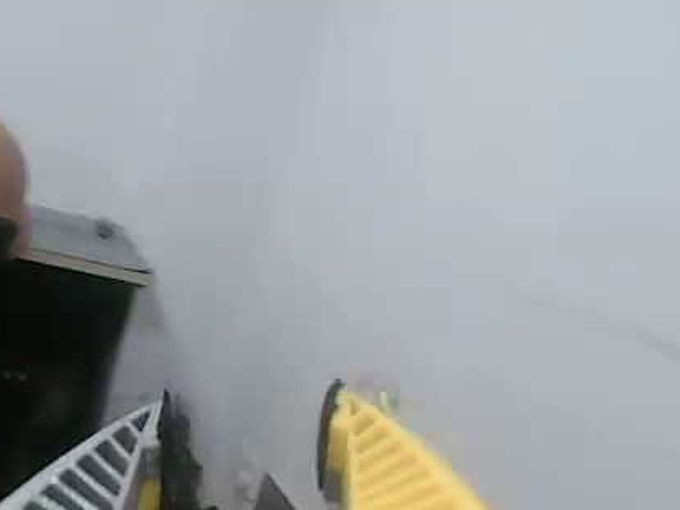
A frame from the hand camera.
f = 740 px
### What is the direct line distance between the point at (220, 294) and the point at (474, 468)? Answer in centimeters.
approx. 88.9 centimeters

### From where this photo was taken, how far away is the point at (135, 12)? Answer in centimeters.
approx. 187.5 centimeters

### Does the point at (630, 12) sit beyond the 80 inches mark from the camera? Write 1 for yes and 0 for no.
0

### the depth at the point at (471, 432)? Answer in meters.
approx. 1.024 meters

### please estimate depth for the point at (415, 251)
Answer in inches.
approx. 46.2 inches

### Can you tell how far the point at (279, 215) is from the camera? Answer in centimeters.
approx. 155.8 centimeters

